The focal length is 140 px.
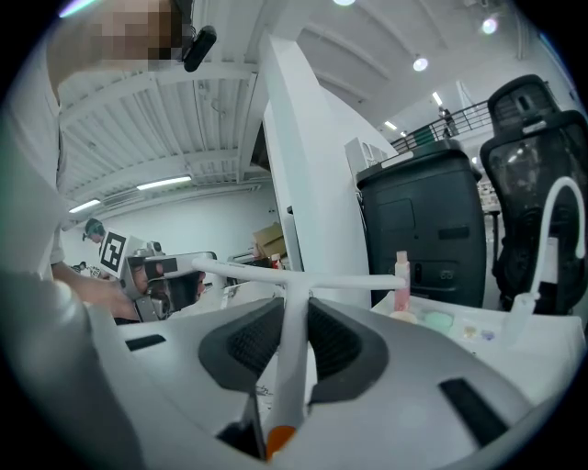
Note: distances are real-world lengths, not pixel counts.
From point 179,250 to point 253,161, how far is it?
3087mm

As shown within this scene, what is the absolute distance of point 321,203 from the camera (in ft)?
1.671

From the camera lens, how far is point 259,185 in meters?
3.893

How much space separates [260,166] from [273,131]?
163.5cm

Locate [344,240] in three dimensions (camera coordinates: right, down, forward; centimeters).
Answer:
(20.9, 3.7, 54.9)

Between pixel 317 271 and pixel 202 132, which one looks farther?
pixel 202 132

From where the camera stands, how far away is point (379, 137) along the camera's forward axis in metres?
2.454

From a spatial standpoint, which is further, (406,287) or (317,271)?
(317,271)

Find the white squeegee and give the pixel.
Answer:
[311, 280]

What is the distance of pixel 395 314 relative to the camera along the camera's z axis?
0.329m

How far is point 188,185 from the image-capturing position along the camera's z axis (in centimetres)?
330.5

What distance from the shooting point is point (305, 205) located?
0.570 meters

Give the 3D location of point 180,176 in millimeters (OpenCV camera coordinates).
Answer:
(-2339, -1141, 2286)

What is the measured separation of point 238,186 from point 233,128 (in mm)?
1922

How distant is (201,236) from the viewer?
3.452 metres

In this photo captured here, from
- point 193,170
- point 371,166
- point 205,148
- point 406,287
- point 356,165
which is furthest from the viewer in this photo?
point 193,170

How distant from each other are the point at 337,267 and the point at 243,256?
76.58 inches

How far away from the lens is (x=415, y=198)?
0.423 m
